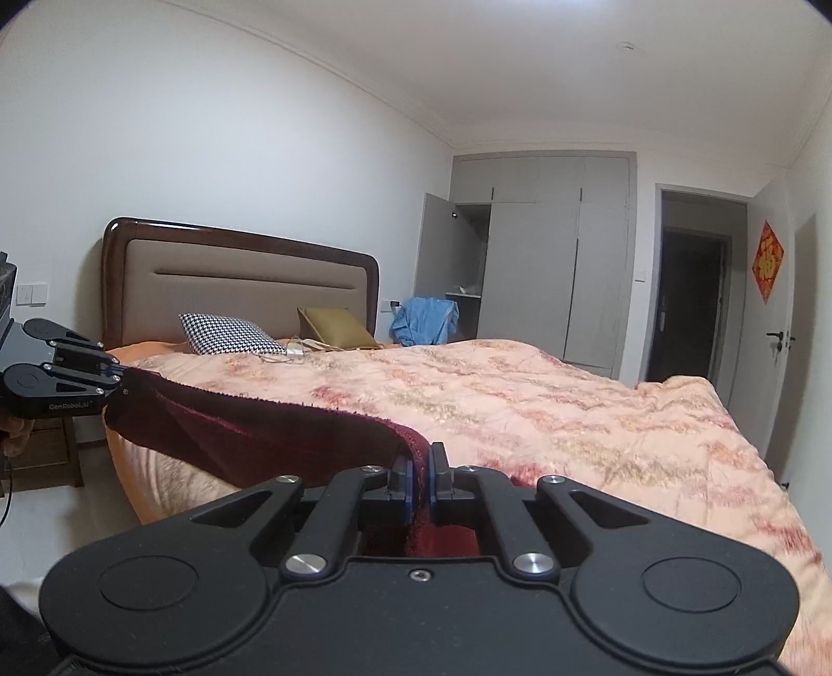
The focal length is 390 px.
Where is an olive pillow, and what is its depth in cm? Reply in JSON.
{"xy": [338, 320], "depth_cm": 223.4}
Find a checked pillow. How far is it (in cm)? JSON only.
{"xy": [229, 333], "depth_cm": 147.2}
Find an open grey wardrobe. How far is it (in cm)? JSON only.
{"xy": [546, 250], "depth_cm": 307.6}
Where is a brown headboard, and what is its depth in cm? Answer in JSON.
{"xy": [234, 291], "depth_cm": 181.7}
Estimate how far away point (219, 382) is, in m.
0.915
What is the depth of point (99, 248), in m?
1.282
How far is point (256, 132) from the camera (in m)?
1.893
